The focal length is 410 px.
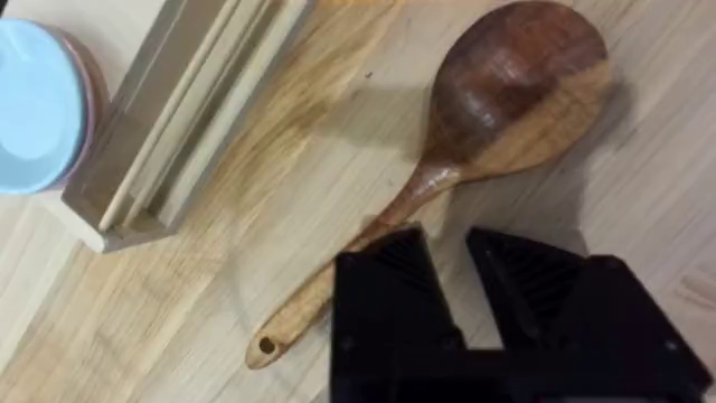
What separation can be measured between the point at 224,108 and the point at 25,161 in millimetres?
95

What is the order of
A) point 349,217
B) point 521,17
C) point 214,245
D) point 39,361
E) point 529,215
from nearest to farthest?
1. point 521,17
2. point 529,215
3. point 349,217
4. point 214,245
5. point 39,361

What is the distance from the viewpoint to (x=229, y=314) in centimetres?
24.5

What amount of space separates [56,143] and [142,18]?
2.69 inches

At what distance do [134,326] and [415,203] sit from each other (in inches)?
7.81

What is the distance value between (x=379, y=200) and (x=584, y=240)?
0.330 ft

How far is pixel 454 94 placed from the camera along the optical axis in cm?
19.0

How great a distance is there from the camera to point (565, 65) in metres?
0.176

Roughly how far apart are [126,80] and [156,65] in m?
0.015

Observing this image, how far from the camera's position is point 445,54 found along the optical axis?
0.201 metres

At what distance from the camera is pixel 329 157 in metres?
0.221

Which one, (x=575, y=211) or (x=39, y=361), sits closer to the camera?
(x=575, y=211)

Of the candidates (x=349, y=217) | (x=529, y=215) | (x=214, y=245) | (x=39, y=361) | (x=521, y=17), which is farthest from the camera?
(x=39, y=361)

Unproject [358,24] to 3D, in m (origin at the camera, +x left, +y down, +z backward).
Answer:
(-0.002, -0.094, -0.210)

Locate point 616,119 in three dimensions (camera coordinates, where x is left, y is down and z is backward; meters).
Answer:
(-0.120, -0.039, -0.186)

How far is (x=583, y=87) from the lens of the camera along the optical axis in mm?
176

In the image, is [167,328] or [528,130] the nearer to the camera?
[528,130]

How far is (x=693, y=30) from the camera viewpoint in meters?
0.176

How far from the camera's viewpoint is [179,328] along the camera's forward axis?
254mm

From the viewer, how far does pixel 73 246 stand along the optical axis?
0.881 feet

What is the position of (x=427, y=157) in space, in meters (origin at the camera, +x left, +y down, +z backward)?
(-0.036, -0.024, -0.198)

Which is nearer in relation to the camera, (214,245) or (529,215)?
(529,215)

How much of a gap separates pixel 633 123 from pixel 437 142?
0.287 ft
